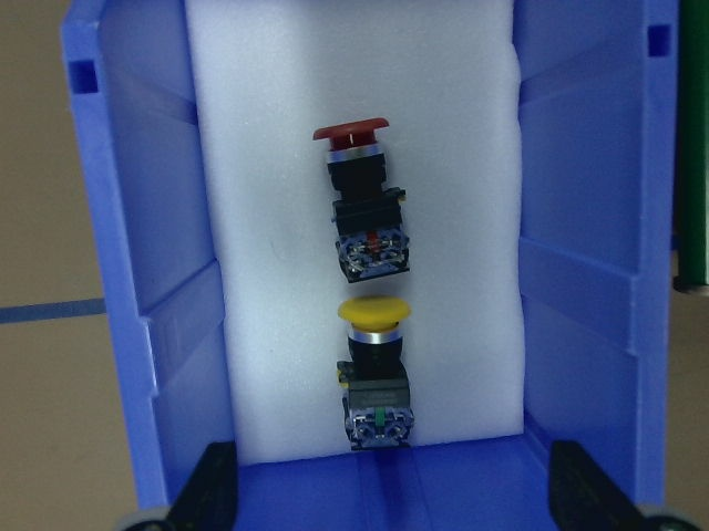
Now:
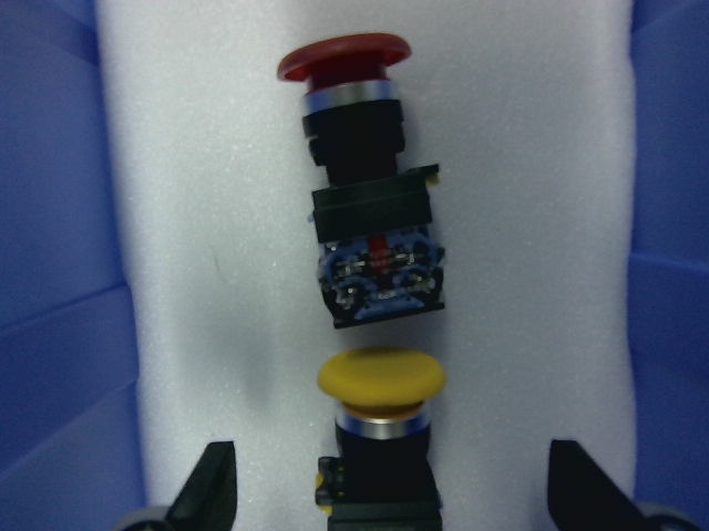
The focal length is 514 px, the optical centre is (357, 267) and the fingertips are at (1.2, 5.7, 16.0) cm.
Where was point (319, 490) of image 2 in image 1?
[341, 376]
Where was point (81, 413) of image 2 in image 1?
[198, 345]
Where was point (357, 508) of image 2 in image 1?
[362, 383]
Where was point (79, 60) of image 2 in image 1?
[190, 125]
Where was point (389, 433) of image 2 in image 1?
[380, 340]
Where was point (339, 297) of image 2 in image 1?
[350, 265]
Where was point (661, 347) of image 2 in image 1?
[534, 292]
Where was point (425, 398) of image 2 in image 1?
[400, 321]
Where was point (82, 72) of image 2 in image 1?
[192, 132]
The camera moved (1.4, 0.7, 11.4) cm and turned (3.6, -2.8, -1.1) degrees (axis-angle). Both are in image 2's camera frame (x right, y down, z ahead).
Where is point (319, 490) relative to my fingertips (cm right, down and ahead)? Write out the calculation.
Match in image 1: (341, 376)
Lens distortion: small
Corrected for the turn = (341, 376) rotated by (-3.6, 2.8, 1.1) degrees = (364, 410)
Disparity in y = 410 - 490 = -80 px
Pixels from centre = 410 - 267 = 143 px
Depth = (focal length · move down - pixels from centre · move ahead) / disparity = (514 · 0.7 - 143 · 11.4) / (-80) = (359.8 - 1630.2) / (-80) = -1270.4 / (-80) = 15.9 cm
Right of the camera = (x - centre x) · depth / focal length = (319 - 357) · 15.9 / 514 = -1.2 cm
Down from the camera = (y - centre y) · depth / focal length = (490 - 267) · 15.9 / 514 = 6.9 cm
Offset = (right, down, depth) - fingertips = (-1.2, 6.9, 15.9) - (1.2, 5.7, 16.0) = (-2.4, 1.2, -0.1) cm
Between the fingers? maybe
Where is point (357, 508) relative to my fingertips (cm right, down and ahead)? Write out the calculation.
Match in image 1: (362, 383)
Lens distortion: small
Corrected for the turn = (362, 383) rotated by (-3.6, 2.8, 1.1) degrees = (385, 418)
Disparity in y = 418 - 508 = -90 px
Pixels from centre = 418 - 267 = 151 px
Depth = (focal length · move down - pixels from centre · move ahead) / disparity = (514 · 0.7 - 151 · 11.4) / (-90) = (359.8 - 1721.4) / (-90) = -1361.6 / (-90) = 15.1 cm
Right of the camera = (x - centre x) · depth / focal length = (357 - 357) · 15.1 / 514 = 0.0 cm
Down from the camera = (y - centre y) · depth / focal length = (508 - 267) · 15.1 / 514 = 7.1 cm
Offset = (right, down, depth) - fingertips = (0.0, 7.1, 15.1) - (1.2, 5.7, 16.0) = (-1.2, 1.4, -0.9) cm
Between the fingers? maybe
